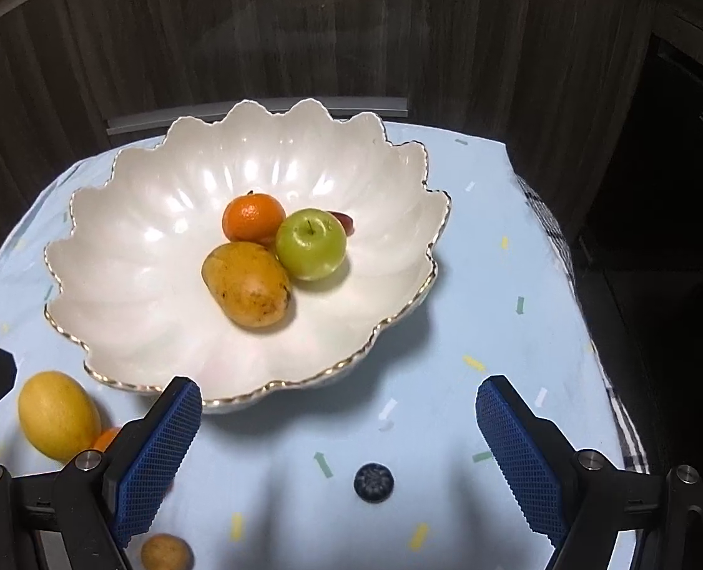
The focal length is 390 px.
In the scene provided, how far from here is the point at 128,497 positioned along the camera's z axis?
6.2cm

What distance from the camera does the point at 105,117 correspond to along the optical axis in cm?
58.9

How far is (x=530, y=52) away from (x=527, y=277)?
45.5 cm

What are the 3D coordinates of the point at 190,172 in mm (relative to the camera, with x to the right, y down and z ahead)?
(-148, -103, 320)

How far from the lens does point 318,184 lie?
328 millimetres

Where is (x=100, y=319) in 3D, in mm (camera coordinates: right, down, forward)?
(-168, 24, 218)

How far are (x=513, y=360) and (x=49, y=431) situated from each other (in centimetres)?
28.6

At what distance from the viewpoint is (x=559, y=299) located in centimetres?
25.3

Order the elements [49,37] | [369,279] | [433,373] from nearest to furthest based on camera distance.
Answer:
[433,373], [369,279], [49,37]

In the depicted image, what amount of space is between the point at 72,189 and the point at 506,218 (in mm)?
466

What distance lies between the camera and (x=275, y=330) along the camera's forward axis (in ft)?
0.807

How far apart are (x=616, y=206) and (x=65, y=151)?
3.751 ft

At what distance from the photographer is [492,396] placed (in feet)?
0.327

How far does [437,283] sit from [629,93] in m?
0.573

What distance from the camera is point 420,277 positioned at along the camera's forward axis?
200 millimetres

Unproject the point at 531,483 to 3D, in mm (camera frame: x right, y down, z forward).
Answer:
(42, 47, 74)

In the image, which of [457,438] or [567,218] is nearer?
[457,438]

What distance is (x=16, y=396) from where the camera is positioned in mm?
202

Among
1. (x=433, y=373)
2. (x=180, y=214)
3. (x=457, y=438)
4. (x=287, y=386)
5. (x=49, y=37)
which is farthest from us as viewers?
(x=49, y=37)

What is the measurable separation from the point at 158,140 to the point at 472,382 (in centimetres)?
44.8

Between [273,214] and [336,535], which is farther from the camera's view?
[273,214]

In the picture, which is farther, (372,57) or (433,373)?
(372,57)

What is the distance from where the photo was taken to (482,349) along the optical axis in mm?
238
